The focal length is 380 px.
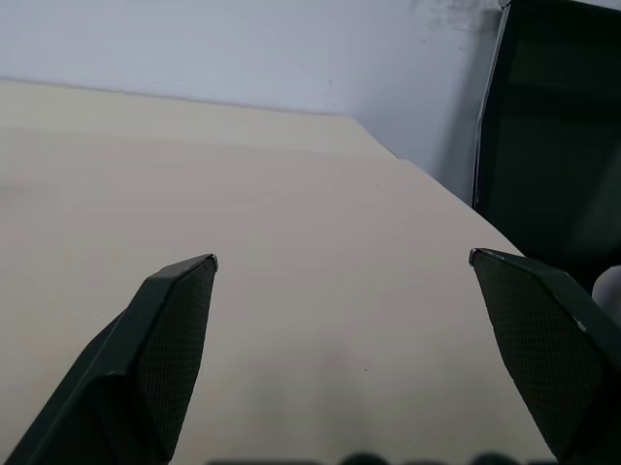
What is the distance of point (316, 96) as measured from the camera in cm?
67.2

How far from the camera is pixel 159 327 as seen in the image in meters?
0.068

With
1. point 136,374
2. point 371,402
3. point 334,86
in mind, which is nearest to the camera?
point 136,374

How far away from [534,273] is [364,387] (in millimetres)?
118

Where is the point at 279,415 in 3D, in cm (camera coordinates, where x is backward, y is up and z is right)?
(-15.6, -7.5, -1.0)

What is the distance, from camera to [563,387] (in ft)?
0.224

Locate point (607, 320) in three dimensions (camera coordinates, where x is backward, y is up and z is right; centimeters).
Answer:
(-6.5, -1.5, 5.2)

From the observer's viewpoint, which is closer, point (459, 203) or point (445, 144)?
point (459, 203)

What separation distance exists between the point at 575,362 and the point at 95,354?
80mm

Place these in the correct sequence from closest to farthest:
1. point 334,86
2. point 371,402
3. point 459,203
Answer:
point 371,402 < point 459,203 < point 334,86

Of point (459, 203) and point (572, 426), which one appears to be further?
point (459, 203)

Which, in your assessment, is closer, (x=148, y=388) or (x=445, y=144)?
(x=148, y=388)

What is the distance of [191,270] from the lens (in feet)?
0.284

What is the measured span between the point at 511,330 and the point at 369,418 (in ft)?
0.328

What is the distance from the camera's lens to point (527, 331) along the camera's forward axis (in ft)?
0.257

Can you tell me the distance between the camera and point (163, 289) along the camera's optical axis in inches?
2.91

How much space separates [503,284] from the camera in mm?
88

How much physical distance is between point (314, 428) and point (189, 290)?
103 millimetres

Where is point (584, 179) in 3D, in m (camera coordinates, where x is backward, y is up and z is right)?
(-0.779, 0.108, 0.575)

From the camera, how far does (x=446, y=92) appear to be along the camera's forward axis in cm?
73.3

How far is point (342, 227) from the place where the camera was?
1.053 ft

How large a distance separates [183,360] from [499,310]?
72 mm

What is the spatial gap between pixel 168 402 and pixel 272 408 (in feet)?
0.316
